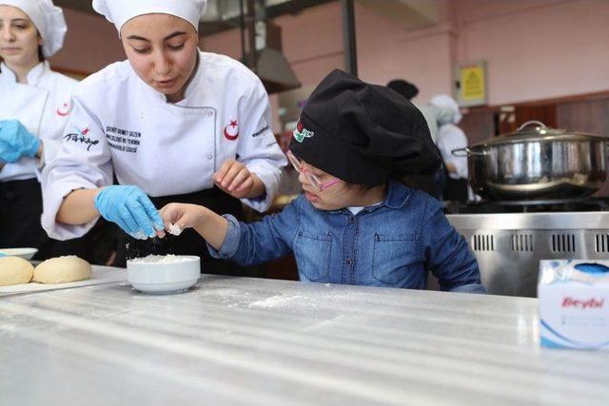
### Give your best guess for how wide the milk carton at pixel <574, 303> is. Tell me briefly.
Something like 0.4 feet.

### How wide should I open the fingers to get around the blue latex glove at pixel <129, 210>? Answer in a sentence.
It's about 0.3 feet across.

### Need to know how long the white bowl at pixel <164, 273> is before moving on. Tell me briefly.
Maybe 0.4 feet.

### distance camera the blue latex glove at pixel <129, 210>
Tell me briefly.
About 5.3 feet from the camera.

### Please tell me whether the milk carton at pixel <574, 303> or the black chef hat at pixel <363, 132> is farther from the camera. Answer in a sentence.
The black chef hat sits farther back.

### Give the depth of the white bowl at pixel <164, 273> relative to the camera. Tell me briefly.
5.0 feet, roughly.

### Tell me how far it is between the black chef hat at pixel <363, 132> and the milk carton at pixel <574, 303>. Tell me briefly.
Close to 2.0 feet.

